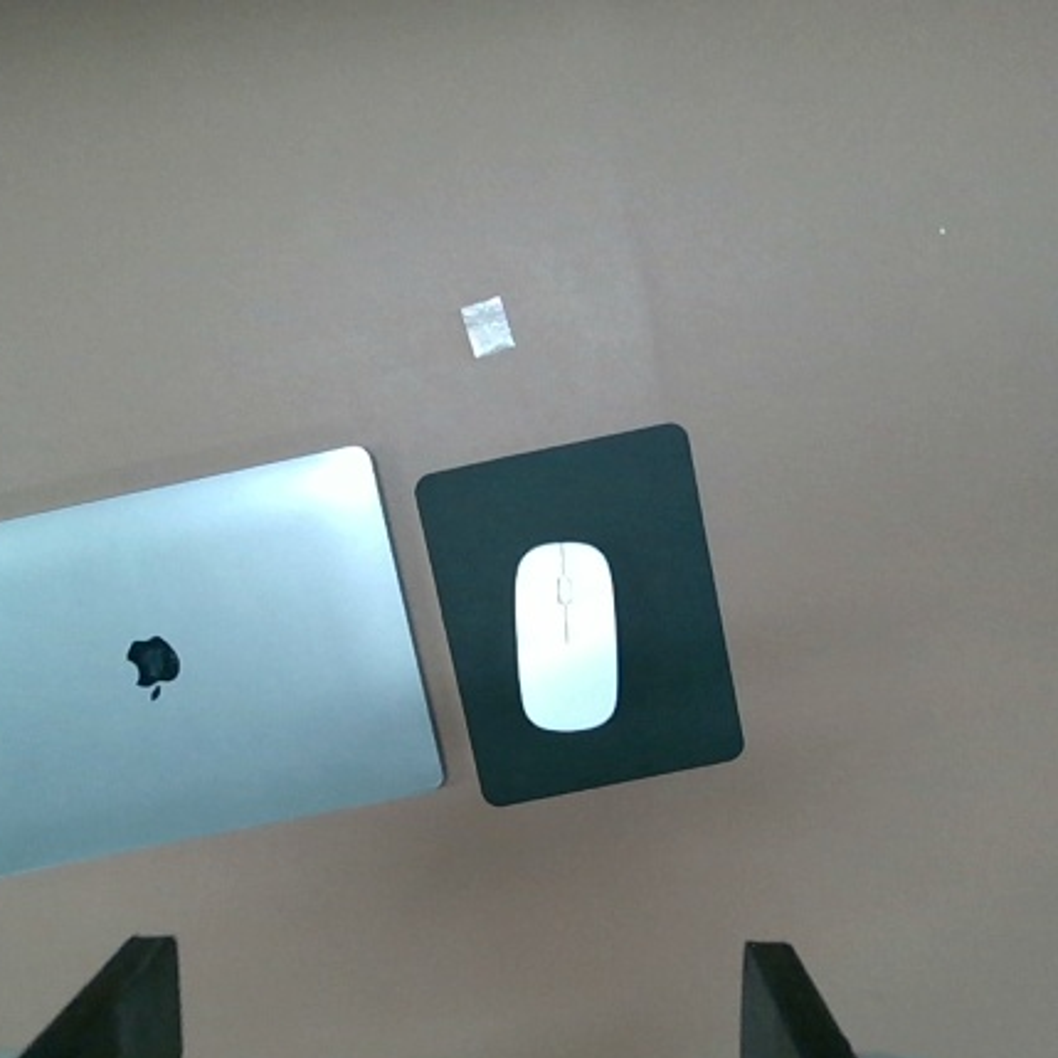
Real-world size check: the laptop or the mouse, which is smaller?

The mouse.

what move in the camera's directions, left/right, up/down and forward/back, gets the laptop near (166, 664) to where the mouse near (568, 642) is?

Right by 0.240 m, up by 0.014 m, back by 0.010 m.

